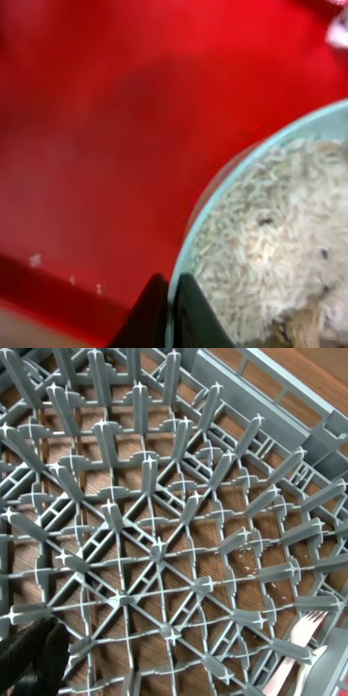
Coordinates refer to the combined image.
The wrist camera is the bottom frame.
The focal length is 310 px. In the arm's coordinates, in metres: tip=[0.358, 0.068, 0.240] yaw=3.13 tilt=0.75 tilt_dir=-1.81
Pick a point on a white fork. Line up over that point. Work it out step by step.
White fork: at (301, 631)
Spot straight below the gripper: (167, 617)
Gap right in the picture ≈ 0.139 m
Gap up in the picture ≈ -0.014 m
Picture right, in the arm's axes = (cos(yaw), sin(yaw)) = (cos(3.13), sin(3.13)) = (-1.000, 0.012)
Picture up, in the arm's axes = (-sin(yaw), cos(yaw)) = (-0.012, -1.000)
Move = gap right × picture right + gap up × picture up = 0.139 × (-1.000, 0.012) + (-0.014) × (-0.012, -1.000) = (-0.139, 0.016) m
New position = tip + move = (0.358, 0.068) + (-0.139, 0.016) = (0.219, 0.084) m
Length of the move = √((-0.139)² + 0.016²) = 0.140 m
Lined up before moving (within 0.02 m)? 0.140 ≥ 0.02, so no
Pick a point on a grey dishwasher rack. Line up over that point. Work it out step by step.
Grey dishwasher rack: at (150, 493)
Spot straight below the gripper: (167, 617)
Gap right in the picture ≈ -0.024 m
Gap up in the picture ≈ 0.127 m
Picture right, in the arm's axes = (cos(yaw), sin(yaw)) = (cos(3.13), sin(3.13)) = (-1.000, 0.012)
Picture up, in the arm's axes = (-sin(yaw), cos(yaw)) = (-0.012, -1.000)
Move = gap right × picture right + gap up × picture up = -0.024 × (-1.000, 0.012) + 0.127 × (-0.012, -1.000) = (0.022, -0.127) m
New position = tip + move = (0.358, 0.068) + (0.022, -0.127) = (0.380, -0.059) m
Length of the move = √(0.022² + (-0.127)²) = 0.129 m
Lined up before moving (within 0.02 m)? 0.129 ≥ 0.02, so no
